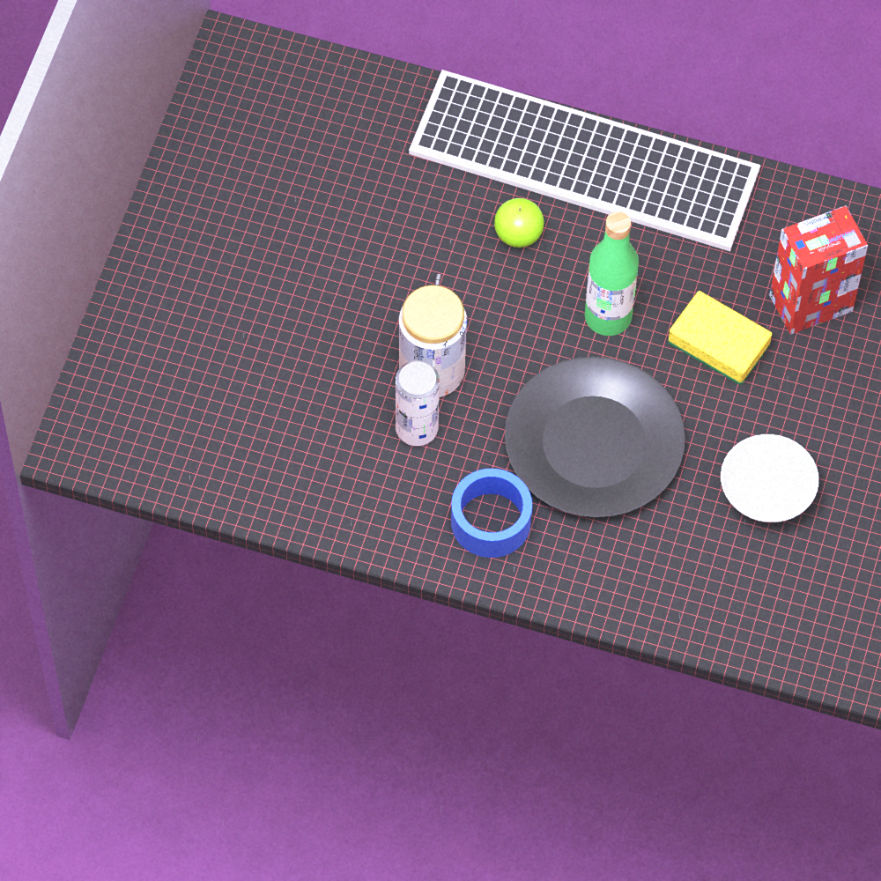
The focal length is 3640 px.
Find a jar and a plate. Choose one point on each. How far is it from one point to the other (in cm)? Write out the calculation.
Jar: pixel (434, 333), depth ≈ 441.0 cm
Plate: pixel (595, 436), depth ≈ 451.6 cm
Gap in the image plane ≈ 23.5 cm
Depth gap = 451.6 - 441.0 = 10.6 cm
Total distance = √(gap in the image plane² + depth gap²) = √(23.5² + 10.6²) = 25.8 cm
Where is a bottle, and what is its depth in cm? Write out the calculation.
Pixel: (612, 278)
Opposite edges: (588, 270), (636, 276)
Apparent span = √((636 - 588)² + (276 - 270)²) = 48 px
Actual span ≈ 5.9 cm
Depth = focal length · actual span / apparent span = 3640 · 5.9 / 48 = 447.4 cm
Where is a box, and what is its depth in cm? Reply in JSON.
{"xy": [818, 270], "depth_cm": 446.0}
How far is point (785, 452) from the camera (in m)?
4.493
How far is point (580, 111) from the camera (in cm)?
472.1
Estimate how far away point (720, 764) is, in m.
5.221
